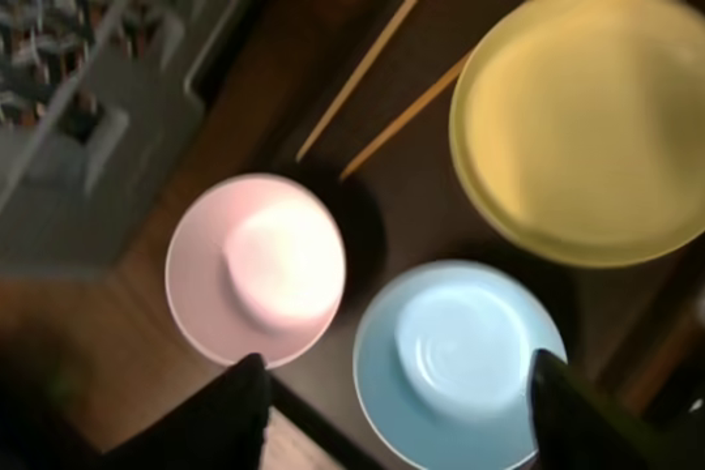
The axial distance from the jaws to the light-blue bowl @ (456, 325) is 0.159 m.
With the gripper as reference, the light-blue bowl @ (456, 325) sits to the right.
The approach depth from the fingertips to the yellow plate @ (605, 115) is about 0.223 m.
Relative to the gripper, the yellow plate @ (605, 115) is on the right.
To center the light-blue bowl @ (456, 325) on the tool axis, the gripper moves 0.043 m right and 0.102 m down.
